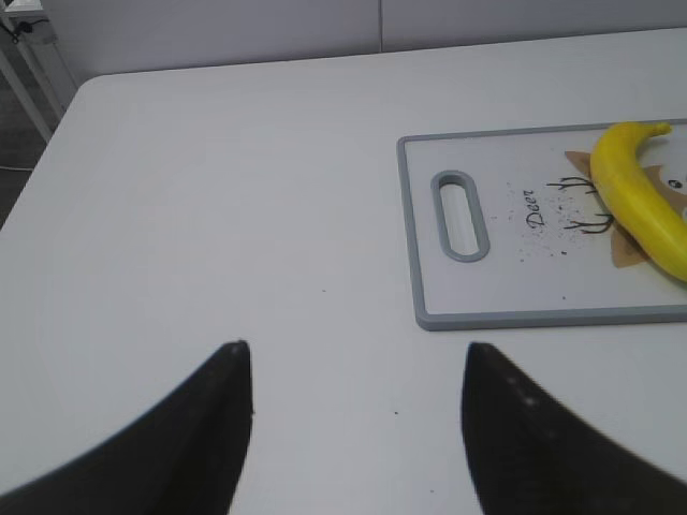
depth at the board seen at (516, 311) - 39.8 centimeters
3D distance between the board seen at (516, 311) and pixel (391, 485) - 15.7 centimeters
3D dist pixel (102, 493) to pixel (603, 413) - 35.7 centimeters
pixel (207, 170) distance from lens - 54.3 centimeters
depth reading for pixel (102, 493) - 6.5 centimeters
additional distance pixel (471, 23) beyond pixel (603, 413) - 30.7 centimeters
